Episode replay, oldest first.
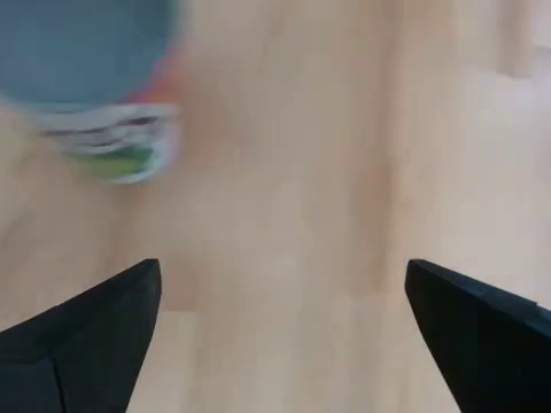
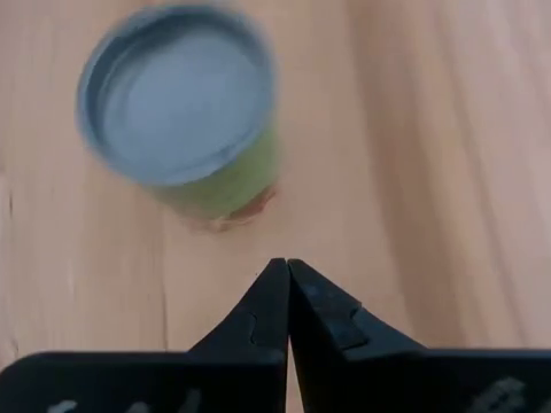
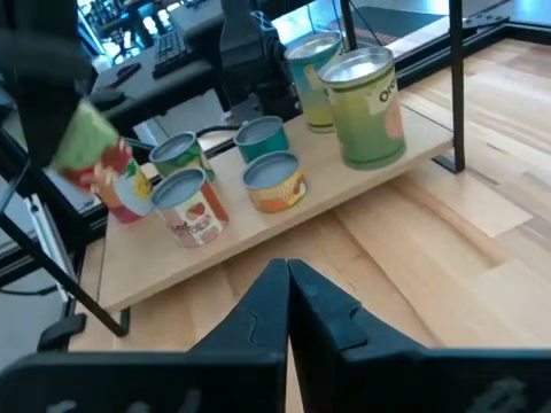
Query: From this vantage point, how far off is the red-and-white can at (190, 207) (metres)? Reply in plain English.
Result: 0.363 meters or so.
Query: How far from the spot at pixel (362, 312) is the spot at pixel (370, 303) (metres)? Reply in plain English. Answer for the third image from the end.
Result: The distance is about 0.006 meters.
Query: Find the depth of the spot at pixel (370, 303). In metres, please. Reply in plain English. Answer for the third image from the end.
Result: It's about 0.190 meters away.
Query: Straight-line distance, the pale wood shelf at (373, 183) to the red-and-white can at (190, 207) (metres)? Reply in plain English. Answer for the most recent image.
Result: About 0.185 meters apart.
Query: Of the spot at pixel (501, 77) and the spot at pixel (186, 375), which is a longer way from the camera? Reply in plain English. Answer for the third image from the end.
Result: My answer is the spot at pixel (501, 77).
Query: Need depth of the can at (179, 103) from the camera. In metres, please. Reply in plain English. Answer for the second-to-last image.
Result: Maybe 0.116 meters.
